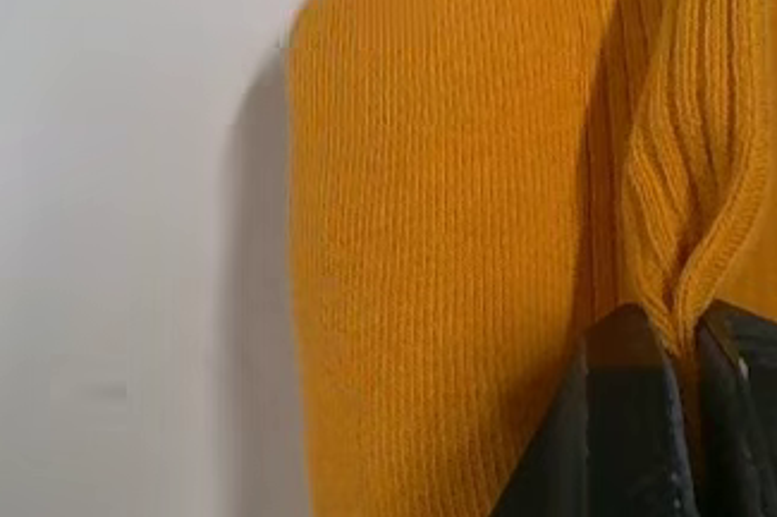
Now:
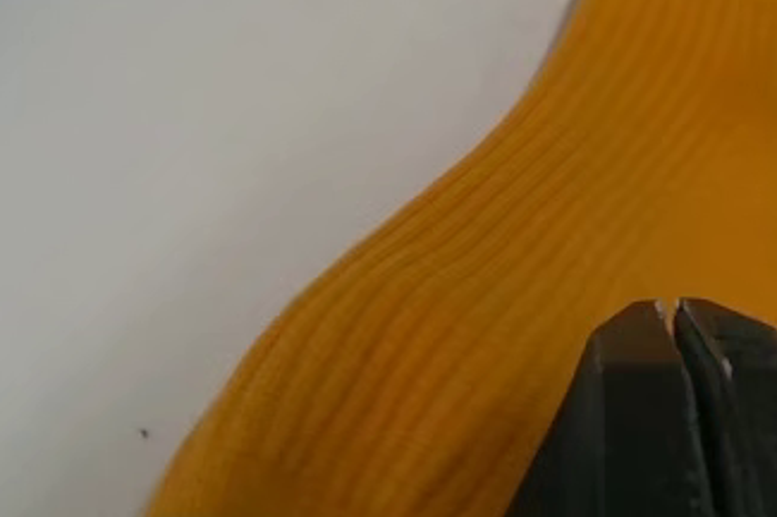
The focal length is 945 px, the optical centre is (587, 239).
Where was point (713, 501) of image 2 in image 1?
on the gripper
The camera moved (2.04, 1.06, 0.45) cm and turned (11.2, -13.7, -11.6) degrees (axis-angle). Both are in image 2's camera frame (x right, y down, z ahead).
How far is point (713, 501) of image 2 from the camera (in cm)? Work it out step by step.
Match in image 1: it moves with the camera, so can't triangulate
Depth ≈ 6.6 cm
